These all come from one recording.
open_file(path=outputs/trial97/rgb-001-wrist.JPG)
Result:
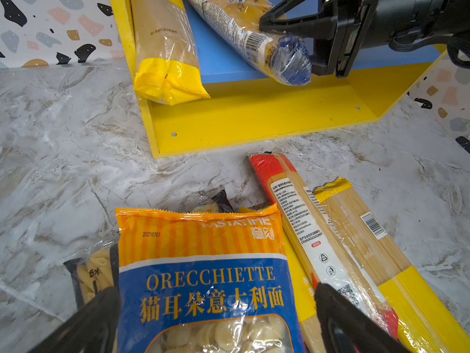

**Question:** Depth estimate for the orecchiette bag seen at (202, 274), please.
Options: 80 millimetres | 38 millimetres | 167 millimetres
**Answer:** 167 millimetres

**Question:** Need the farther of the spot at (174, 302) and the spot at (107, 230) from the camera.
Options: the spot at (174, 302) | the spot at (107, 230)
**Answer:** the spot at (107, 230)

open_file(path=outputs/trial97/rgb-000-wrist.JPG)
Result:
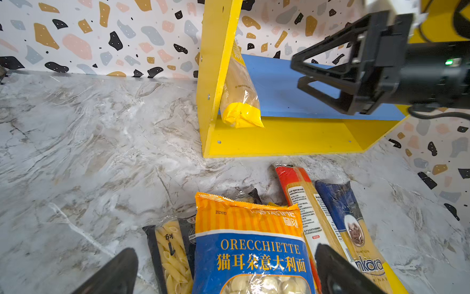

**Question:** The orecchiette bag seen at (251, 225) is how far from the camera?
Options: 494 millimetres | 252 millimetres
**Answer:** 252 millimetres

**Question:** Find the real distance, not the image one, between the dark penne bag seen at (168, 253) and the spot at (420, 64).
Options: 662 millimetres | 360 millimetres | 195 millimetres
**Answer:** 360 millimetres

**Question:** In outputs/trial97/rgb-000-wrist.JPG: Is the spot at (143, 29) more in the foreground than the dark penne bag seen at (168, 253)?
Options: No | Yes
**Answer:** No

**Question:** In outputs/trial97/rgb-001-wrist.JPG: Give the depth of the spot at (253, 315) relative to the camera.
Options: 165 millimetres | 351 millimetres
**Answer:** 165 millimetres

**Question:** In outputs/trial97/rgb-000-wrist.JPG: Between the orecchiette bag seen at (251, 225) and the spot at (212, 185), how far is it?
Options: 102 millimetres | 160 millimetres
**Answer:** 160 millimetres

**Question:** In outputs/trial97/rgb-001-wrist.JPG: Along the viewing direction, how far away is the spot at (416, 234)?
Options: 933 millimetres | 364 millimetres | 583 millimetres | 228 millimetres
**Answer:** 364 millimetres

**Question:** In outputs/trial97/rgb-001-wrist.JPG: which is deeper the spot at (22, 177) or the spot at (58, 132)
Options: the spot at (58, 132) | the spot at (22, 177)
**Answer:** the spot at (58, 132)

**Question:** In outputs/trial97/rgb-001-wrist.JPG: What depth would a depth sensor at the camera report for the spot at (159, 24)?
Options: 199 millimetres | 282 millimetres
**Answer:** 199 millimetres

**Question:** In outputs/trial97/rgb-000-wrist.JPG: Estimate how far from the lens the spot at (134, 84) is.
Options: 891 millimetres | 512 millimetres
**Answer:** 512 millimetres

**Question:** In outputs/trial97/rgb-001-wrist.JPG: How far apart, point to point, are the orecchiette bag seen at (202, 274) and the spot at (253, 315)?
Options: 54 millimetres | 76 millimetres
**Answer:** 54 millimetres

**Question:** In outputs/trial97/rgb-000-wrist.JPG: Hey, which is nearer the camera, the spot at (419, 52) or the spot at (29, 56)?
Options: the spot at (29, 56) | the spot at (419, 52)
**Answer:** the spot at (419, 52)

